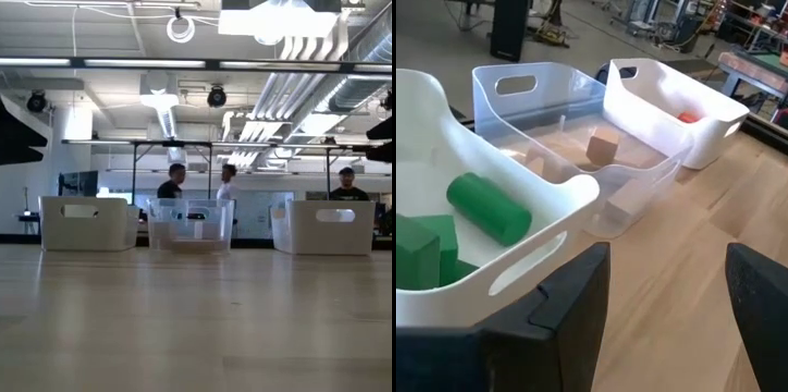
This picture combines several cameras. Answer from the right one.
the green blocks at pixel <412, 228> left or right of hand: Left
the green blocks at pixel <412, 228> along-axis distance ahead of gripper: 5 centimetres
